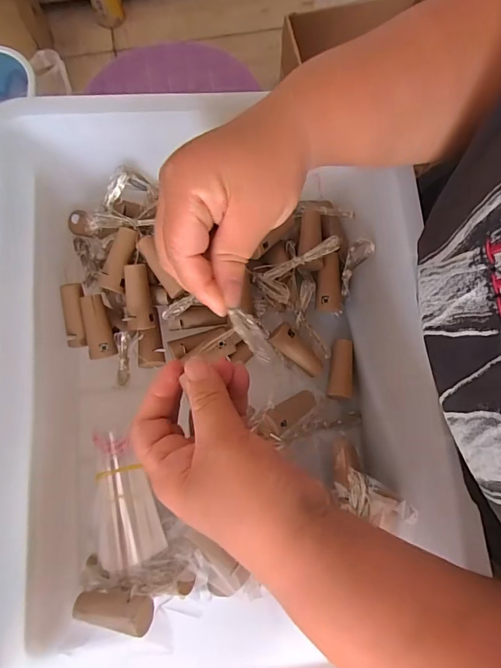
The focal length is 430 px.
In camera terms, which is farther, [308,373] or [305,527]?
[308,373]

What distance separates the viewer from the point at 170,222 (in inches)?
8.51

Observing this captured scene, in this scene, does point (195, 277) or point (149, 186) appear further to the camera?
point (149, 186)

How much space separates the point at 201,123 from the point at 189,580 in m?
0.319

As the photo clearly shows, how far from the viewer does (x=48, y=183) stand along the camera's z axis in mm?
336

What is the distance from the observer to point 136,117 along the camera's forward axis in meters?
0.293

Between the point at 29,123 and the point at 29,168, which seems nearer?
the point at 29,123

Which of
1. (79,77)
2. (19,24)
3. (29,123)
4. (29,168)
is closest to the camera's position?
(29,123)

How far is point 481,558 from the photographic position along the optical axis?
23.0 centimetres

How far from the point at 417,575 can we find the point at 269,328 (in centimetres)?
21.5

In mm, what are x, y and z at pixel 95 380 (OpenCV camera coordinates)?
(-134, 40, 370)

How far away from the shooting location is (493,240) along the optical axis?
191 millimetres

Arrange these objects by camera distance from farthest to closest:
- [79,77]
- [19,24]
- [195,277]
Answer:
[79,77]
[19,24]
[195,277]

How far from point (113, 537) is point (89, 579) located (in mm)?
30

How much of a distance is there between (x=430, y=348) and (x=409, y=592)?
117mm

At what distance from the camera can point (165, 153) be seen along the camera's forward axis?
326 mm

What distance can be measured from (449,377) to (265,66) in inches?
37.89

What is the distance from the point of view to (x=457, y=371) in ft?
0.685

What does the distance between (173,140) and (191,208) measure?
13.4 cm

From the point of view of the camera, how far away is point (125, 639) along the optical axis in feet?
0.855

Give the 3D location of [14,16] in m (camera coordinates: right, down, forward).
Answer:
(-0.418, -0.562, 0.757)

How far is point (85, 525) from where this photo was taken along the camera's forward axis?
1.071 ft

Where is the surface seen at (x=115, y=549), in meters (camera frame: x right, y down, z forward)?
(-0.093, 0.149, 0.296)
